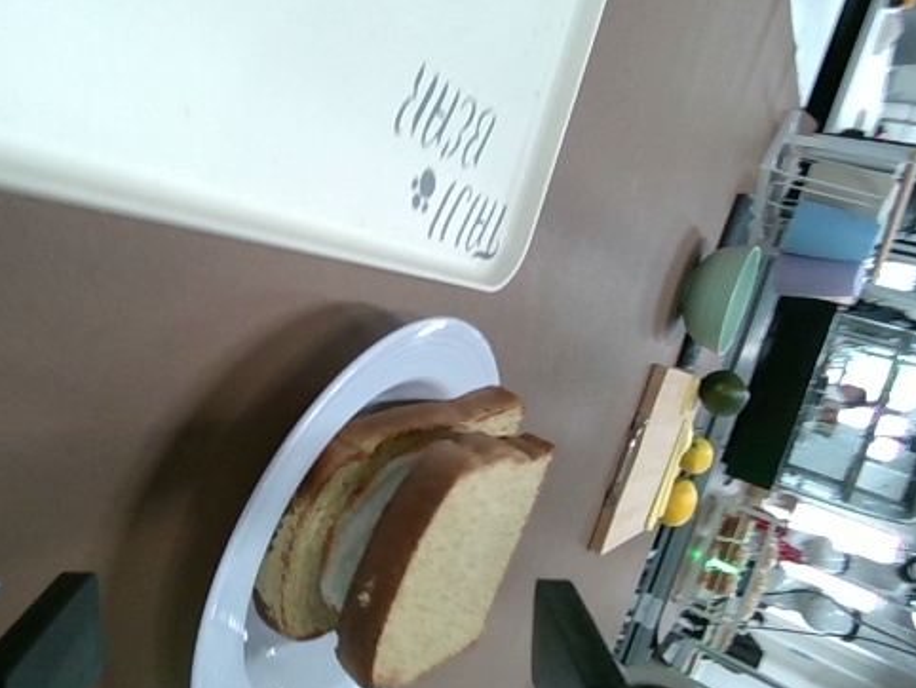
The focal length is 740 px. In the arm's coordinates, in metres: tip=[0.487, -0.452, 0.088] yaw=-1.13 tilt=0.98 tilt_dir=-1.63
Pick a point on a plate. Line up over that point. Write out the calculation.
Plate: at (253, 675)
Spot straight below the gripper: (62, 456)
Gap right in the picture ≈ 0.043 m
Gap up in the picture ≈ -0.129 m
Picture right, in the arm's axes = (cos(yaw), sin(yaw)) = (cos(-1.13), sin(-1.13)) = (0.427, -0.904)
Picture up, in the arm's axes = (-sin(yaw), cos(yaw)) = (0.904, 0.427)
Move = gap right * picture right + gap up * picture up = 0.043 * (0.427, -0.904) + (-0.129) * (0.904, 0.427) = (-0.098, -0.094) m
New position = tip + move = (0.487, -0.452) + (-0.098, -0.094) = (0.389, -0.546) m
Length of the move = sqrt((-0.098)^2 + (-0.094)^2) = 0.136 m
Lined up to begin with (within 0.02 m)? 0.136 >= 0.02, so no
